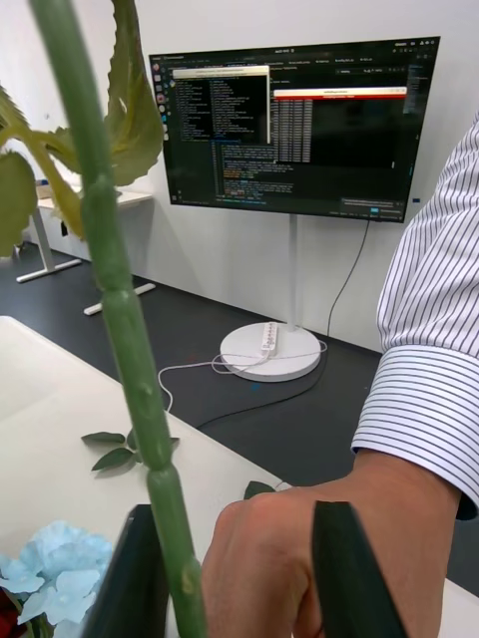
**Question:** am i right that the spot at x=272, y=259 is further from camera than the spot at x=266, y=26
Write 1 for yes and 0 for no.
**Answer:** 1

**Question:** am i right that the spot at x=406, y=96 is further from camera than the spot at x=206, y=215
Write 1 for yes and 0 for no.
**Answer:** 0

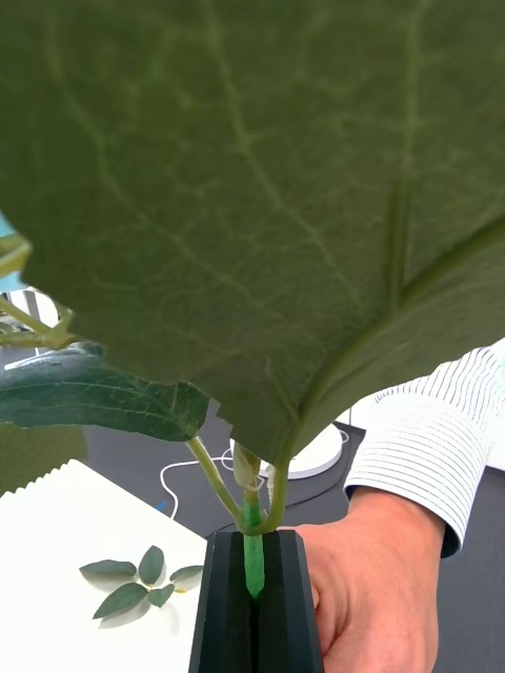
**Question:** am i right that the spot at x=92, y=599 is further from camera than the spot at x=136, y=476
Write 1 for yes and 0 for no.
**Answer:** 0

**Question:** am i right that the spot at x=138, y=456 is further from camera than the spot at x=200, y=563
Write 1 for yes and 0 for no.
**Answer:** 1

